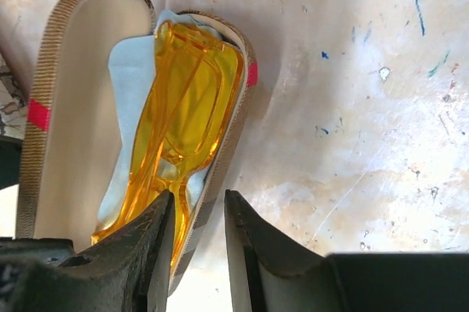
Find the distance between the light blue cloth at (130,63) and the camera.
5.5 inches
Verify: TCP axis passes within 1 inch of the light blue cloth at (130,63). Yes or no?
No
